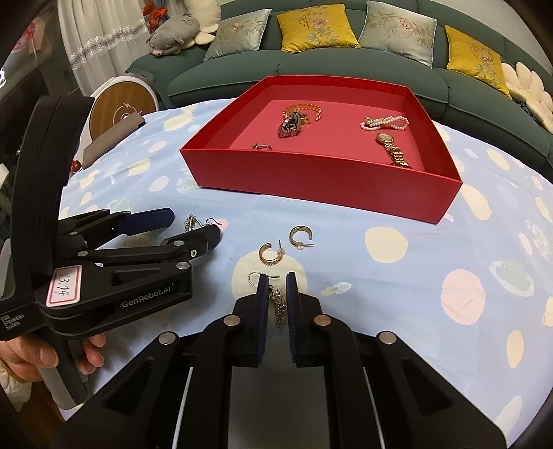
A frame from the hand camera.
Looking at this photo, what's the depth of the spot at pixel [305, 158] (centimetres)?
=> ~14.4 cm
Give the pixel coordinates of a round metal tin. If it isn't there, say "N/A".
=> N/A
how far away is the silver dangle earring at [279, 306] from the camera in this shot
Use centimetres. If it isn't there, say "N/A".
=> ~13.0 cm
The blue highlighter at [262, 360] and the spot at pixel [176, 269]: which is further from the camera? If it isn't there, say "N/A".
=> N/A
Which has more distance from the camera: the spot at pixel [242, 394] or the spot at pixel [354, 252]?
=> the spot at pixel [354, 252]
